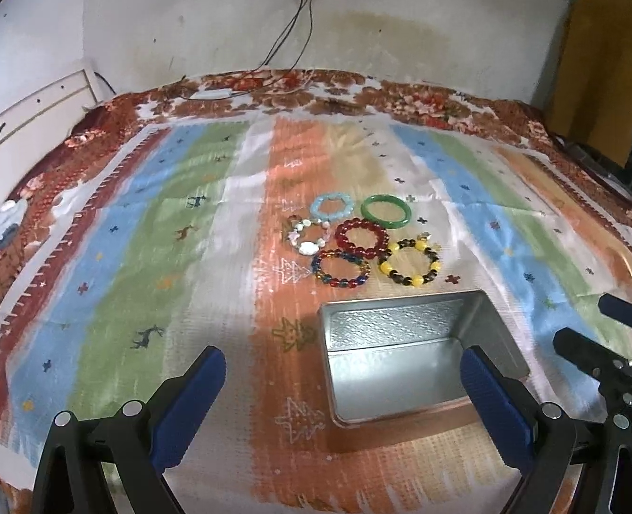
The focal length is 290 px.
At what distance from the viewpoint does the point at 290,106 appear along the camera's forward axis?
0.800 metres

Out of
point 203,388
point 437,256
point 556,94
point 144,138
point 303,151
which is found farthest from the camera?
point 556,94

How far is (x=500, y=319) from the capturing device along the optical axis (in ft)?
0.612

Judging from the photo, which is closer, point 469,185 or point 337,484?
point 337,484

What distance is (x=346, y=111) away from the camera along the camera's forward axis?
787 millimetres

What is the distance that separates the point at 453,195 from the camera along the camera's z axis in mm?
465

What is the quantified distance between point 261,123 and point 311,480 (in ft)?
2.343

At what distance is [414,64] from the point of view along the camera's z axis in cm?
93.1

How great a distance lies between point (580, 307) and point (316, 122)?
0.696 meters

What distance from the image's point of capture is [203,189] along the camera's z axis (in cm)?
43.4

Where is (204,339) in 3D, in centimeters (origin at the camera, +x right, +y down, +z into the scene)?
(-10.0, 7.2, 23.7)

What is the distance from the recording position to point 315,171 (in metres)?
0.496

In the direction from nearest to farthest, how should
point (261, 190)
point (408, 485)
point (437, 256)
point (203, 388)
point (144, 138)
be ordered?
1. point (203, 388)
2. point (408, 485)
3. point (437, 256)
4. point (261, 190)
5. point (144, 138)

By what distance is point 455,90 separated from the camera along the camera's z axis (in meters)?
0.990

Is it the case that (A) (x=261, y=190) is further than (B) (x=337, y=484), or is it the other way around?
(A) (x=261, y=190)

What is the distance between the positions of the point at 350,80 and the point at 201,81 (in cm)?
55.7

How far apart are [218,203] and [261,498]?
37.3 cm

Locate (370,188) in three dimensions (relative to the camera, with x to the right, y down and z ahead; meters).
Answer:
(0.086, -0.112, 0.456)

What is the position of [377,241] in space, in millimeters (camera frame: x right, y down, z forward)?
(78, -20, 365)

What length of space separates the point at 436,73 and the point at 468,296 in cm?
114.6

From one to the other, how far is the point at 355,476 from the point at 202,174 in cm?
49.3

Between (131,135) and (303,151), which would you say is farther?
(131,135)

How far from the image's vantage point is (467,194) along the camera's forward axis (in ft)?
1.564
